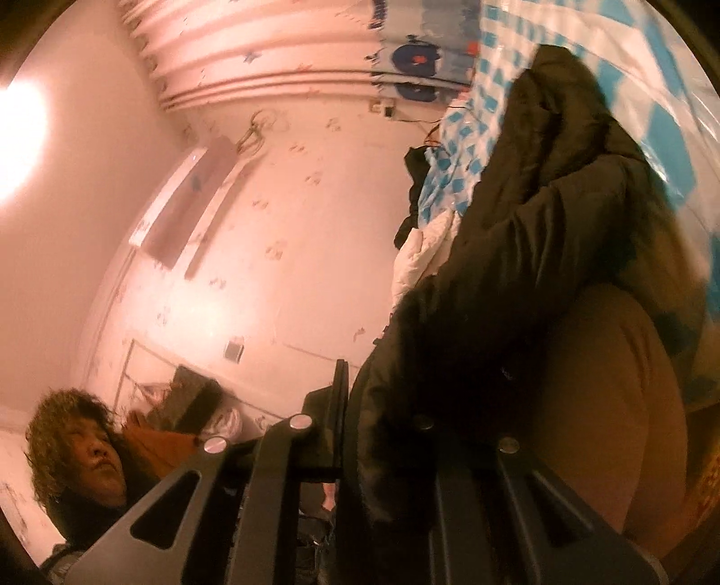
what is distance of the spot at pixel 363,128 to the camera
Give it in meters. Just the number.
1.496

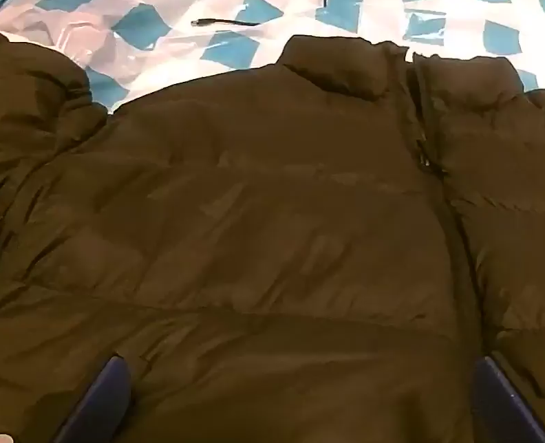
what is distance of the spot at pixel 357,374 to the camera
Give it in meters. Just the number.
0.149

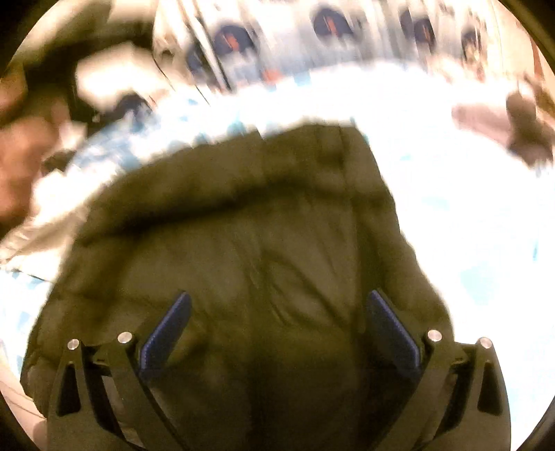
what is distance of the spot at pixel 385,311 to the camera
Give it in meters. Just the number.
0.084

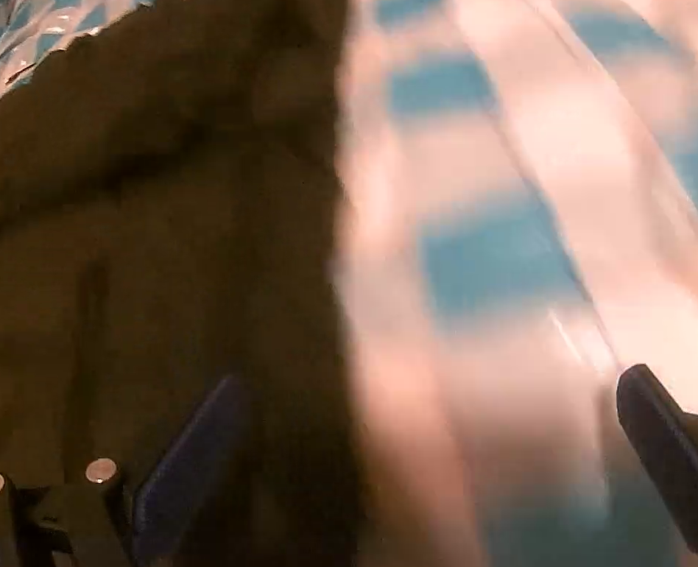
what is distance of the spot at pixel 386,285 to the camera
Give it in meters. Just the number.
0.179

